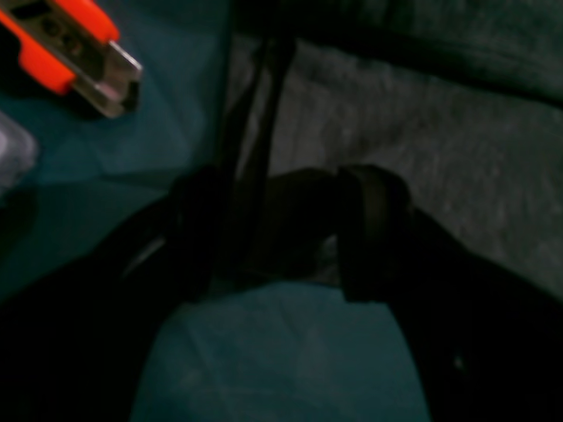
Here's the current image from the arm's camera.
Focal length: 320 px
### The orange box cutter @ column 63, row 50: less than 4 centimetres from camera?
No.

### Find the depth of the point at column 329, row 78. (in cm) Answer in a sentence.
In camera coordinates, the point at column 329, row 78 has a depth of 11.0 centimetres.

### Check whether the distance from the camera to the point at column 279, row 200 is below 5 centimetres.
No.

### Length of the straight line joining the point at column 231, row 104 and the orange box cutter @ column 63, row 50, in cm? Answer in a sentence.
distance from the point at column 231, row 104 to the orange box cutter @ column 63, row 50 is roughly 4.9 centimetres

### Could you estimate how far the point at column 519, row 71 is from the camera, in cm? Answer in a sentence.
Relative to the camera, the point at column 519, row 71 sits at a depth of 11.9 centimetres.

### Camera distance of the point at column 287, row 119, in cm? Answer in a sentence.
From where the picture was taken, the point at column 287, row 119 is about 11.0 centimetres away.

